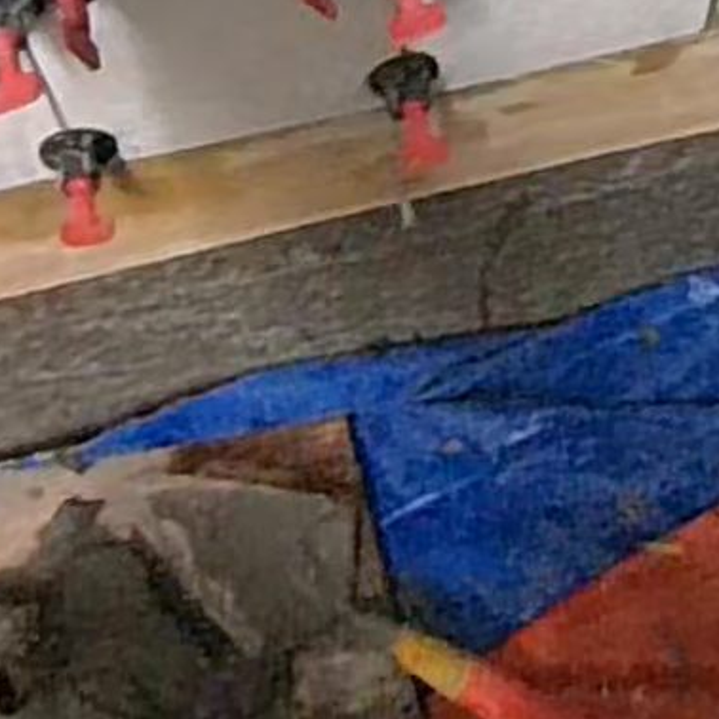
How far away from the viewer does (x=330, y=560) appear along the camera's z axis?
923 mm

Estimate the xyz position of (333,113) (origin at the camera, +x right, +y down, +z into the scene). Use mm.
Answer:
(-12, -114, 643)

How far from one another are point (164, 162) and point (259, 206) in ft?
0.194

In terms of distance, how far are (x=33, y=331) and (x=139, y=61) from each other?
306 mm

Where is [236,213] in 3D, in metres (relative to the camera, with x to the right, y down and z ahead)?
(-0.061, -0.074, 0.708)

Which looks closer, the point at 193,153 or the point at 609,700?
the point at 193,153

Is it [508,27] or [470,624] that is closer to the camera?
[508,27]

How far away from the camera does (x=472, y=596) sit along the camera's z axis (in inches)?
37.80

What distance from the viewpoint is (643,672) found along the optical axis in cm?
91.6

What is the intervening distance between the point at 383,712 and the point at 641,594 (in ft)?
0.599

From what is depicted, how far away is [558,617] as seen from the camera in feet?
3.016

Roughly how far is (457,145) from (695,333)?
0.339 metres

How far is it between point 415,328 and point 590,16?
36.1 cm

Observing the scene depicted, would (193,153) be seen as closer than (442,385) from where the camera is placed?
Yes

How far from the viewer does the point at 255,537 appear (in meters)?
0.920

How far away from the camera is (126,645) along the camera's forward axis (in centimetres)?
91.3

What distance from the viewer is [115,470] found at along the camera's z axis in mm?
970

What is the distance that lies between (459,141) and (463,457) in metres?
0.323

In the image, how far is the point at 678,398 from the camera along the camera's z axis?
0.967 meters

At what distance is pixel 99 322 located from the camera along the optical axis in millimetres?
844

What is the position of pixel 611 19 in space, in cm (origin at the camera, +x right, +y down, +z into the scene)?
(11.6, -15.7, 62.5)
